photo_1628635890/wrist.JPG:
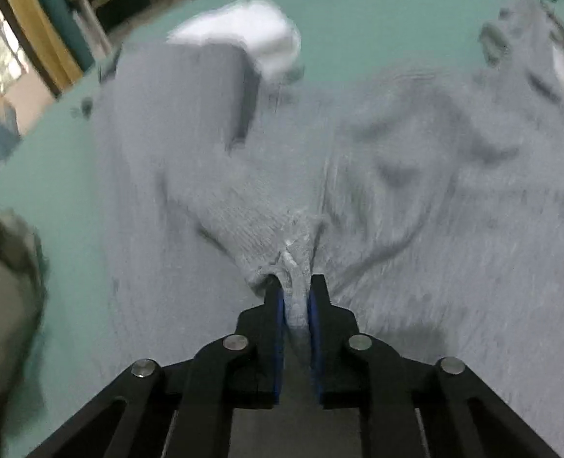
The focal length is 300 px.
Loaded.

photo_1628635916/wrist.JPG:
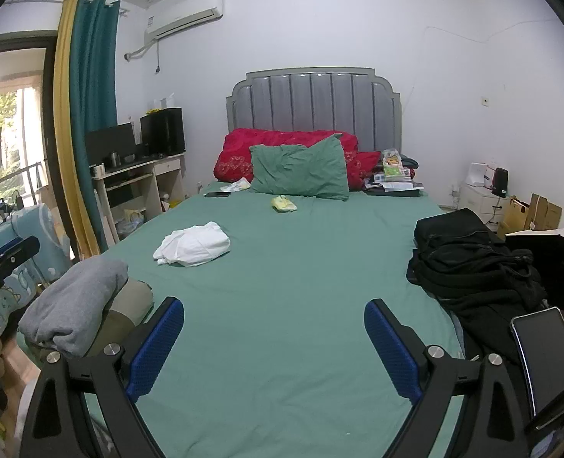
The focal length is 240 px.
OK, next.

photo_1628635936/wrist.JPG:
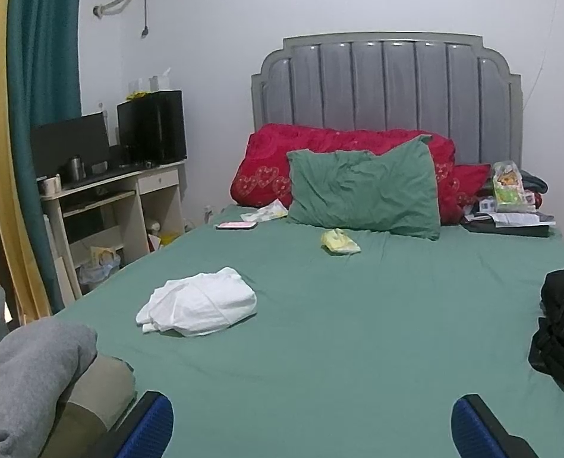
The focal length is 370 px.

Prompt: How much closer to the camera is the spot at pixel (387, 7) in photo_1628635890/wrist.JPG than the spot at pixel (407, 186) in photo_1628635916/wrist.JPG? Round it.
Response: 89 cm

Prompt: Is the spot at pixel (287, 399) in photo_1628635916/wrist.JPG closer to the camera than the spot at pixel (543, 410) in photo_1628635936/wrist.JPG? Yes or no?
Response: yes

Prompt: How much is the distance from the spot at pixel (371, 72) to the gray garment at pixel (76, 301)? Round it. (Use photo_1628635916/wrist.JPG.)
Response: approximately 219 cm

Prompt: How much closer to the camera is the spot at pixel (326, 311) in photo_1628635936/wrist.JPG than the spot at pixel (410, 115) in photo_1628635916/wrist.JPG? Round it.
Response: 92 cm

